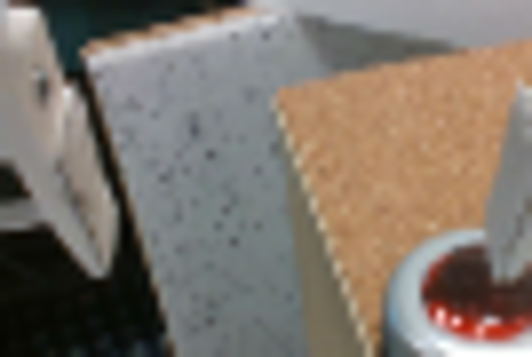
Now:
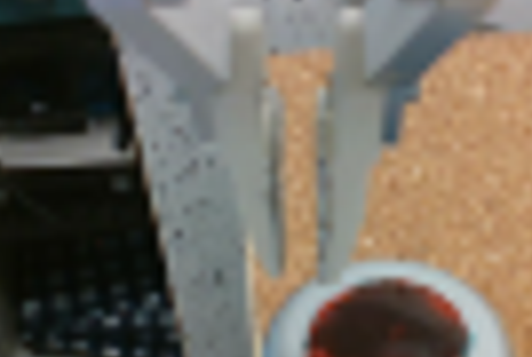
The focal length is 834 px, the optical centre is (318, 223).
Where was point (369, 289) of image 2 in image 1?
[464, 251]
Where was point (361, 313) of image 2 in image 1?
[460, 270]
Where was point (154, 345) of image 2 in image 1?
out of view
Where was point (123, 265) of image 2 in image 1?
[106, 318]
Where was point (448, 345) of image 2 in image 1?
out of view
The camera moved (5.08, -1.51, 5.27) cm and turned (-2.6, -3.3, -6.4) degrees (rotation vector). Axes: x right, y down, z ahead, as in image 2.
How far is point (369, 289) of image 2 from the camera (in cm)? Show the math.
Same point in image 1: (464, 251)
Lens distortion: small
Corrected for the turn = (464, 251) rotated by (2.6, 3.3, 6.4) degrees = (512, 232)
Disparity in x = 512 - 369 = 143 px
Pixels from centre = 512 - 318 = 194 px
Depth = (focal length · move right - pixels from centre · move ahead) / disparity = (834 · 5.08 - 194 · 5.27) / 143 = (4236.72 - 1022.38) / 143 = 3214.34 / 143 = 22.5 cm
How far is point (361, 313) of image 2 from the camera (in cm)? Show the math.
Same point in image 1: (460, 270)
Lens distortion: small
Corrected for the turn = (460, 270) rotated by (2.6, 3.3, 6.4) degrees = (505, 251)
Disparity in x = 505 - 361 = 144 px
Pixels from centre = 505 - 318 = 187 px
Depth = (focal length · move right - pixels from centre · move ahead) / disparity = (834 · 5.08 - 187 · 5.27) / 144 = (4236.72 - 985.49) / 144 = 3251.23 / 144 = 22.6 cm
